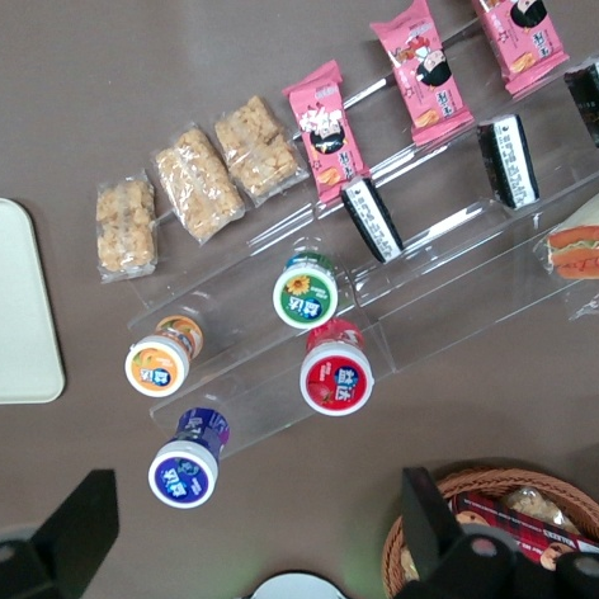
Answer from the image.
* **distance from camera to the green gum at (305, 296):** 41cm
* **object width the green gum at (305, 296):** 5cm
